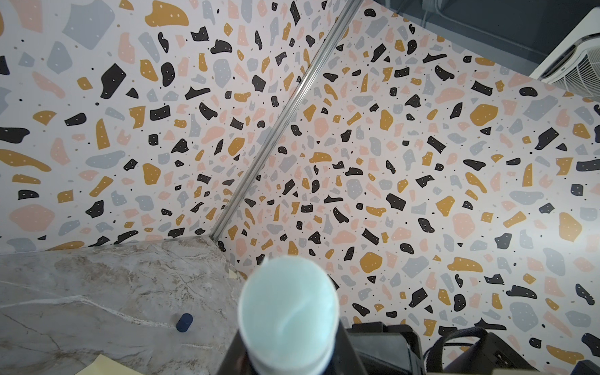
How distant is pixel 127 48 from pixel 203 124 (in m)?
0.21

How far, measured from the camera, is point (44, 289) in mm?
373

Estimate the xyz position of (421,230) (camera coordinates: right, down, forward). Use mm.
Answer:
(348, 118, 655)

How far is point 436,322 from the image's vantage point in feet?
2.01

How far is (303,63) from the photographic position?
0.74 metres

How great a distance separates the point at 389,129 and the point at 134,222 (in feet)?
2.49

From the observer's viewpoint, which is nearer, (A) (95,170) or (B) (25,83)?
(B) (25,83)

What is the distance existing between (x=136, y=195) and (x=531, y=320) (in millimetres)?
994

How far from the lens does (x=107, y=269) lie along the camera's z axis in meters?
0.47

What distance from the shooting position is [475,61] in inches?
26.26

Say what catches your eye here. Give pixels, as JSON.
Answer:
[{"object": "white ceiling air-conditioner", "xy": [592, 61]}]

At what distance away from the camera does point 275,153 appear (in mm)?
825

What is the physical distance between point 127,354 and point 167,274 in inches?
7.97

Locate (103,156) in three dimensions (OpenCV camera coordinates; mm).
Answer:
(-390, -58, 442)

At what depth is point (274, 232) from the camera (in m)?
0.80

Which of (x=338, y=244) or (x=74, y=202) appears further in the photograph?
(x=338, y=244)

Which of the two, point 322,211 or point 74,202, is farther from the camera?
point 322,211

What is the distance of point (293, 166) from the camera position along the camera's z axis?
0.80 metres
